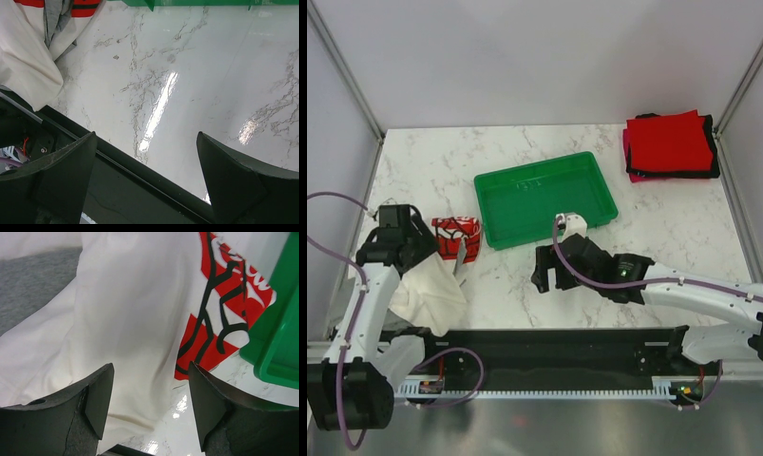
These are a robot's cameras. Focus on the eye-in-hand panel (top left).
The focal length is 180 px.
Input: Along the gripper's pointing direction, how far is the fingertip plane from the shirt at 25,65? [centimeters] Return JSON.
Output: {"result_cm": 19}
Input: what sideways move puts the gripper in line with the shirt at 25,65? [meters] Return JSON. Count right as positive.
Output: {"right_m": -0.21}
